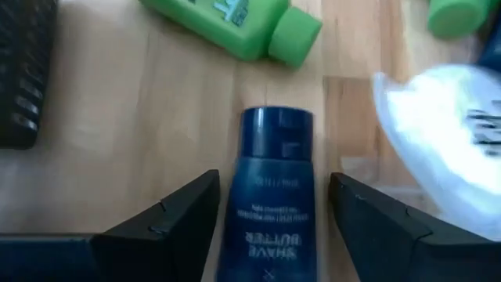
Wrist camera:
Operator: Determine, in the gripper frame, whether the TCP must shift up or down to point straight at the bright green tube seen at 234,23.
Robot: For pointing at the bright green tube seen at 234,23, the required vertical shift in gripper coordinates is up.
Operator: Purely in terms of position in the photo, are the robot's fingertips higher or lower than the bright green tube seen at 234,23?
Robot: The robot's fingertips are lower in the photo.
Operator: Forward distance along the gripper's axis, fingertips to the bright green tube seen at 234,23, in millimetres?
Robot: Something like 22mm.
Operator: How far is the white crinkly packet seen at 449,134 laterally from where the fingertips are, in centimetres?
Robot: It's 5.5cm to the right.
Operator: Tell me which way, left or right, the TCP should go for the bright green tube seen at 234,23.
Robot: For the bright green tube seen at 234,23, it's left.
